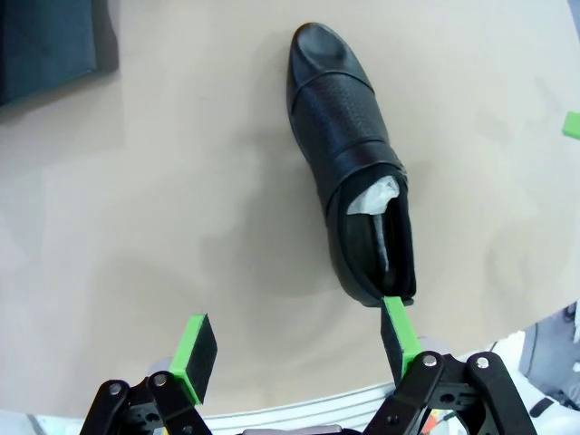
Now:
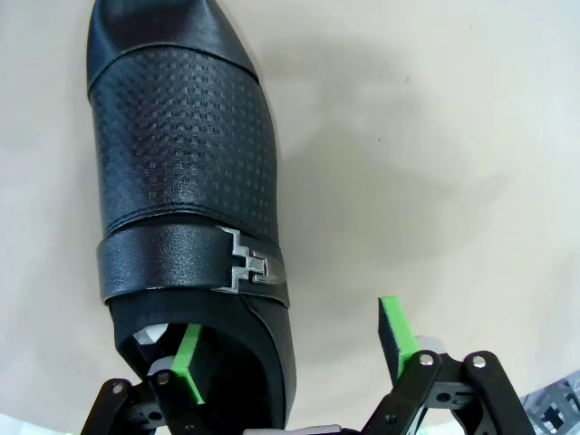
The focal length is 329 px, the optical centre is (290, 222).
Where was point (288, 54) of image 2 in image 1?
[379, 93]
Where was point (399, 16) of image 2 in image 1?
[426, 75]
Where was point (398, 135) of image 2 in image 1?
[431, 134]
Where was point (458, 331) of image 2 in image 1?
[476, 256]
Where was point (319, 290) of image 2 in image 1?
hidden
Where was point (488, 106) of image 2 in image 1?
[471, 118]
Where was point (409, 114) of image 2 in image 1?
[435, 124]
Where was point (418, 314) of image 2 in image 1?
[452, 241]
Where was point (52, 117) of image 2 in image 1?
[235, 112]
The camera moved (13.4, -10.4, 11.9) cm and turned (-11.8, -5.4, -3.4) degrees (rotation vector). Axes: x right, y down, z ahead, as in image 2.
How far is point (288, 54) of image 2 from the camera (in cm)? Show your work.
Match in image 1: (379, 93)
Lens distortion: too large to triangulate
Depth ≈ 16.1 cm
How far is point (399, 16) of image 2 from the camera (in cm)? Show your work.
Match in image 1: (426, 75)
Lens distortion: too large to triangulate
Depth ≈ 15.3 cm
